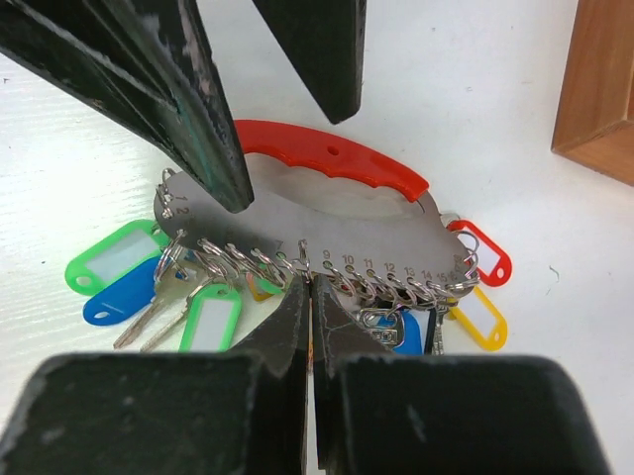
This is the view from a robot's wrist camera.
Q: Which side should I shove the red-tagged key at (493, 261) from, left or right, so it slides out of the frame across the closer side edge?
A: Left.
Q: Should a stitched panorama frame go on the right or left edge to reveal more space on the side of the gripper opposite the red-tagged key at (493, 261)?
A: Left.
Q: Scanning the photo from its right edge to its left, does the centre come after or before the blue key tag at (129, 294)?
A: Before.
